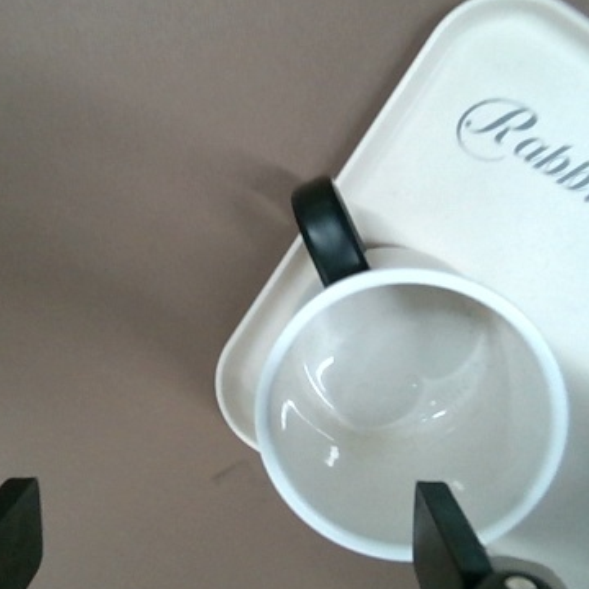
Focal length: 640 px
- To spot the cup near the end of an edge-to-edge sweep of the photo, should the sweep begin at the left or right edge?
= left
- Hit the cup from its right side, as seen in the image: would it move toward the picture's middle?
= yes
